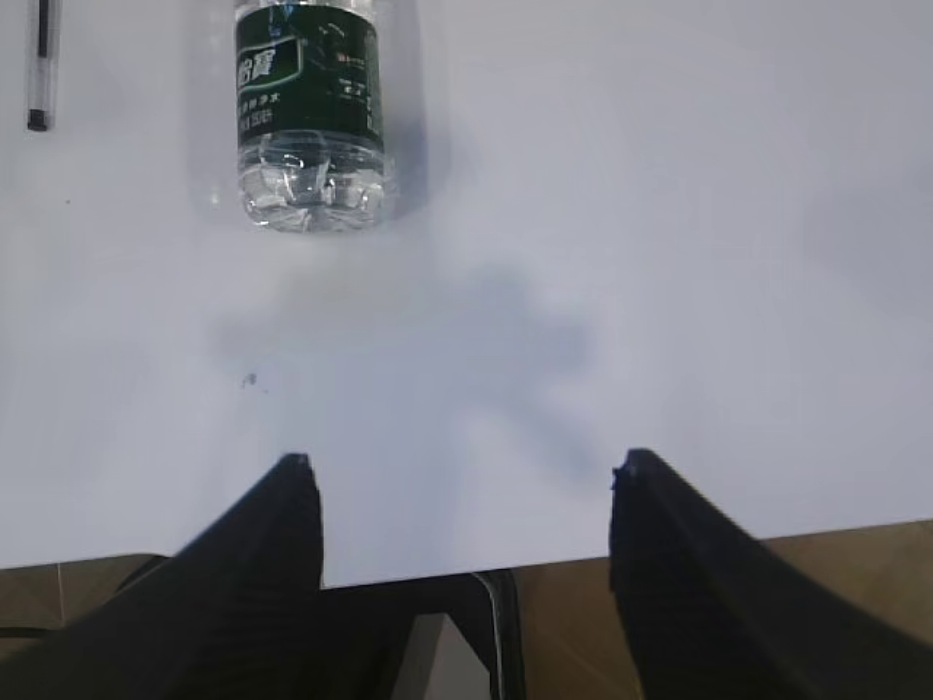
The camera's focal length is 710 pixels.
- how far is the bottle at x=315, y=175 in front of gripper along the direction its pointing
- 18.4 centimetres more.
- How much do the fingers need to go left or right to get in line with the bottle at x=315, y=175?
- 5.5 centimetres to the left or so.
